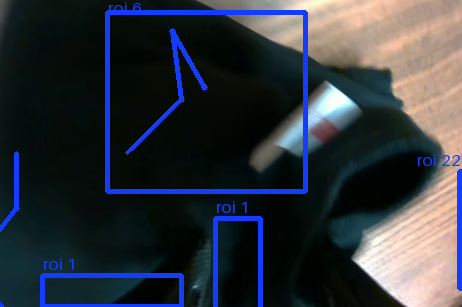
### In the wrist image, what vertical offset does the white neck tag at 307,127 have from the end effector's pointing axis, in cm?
3.3 centimetres up.

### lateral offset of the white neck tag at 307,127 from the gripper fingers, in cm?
1.6 centimetres to the right.

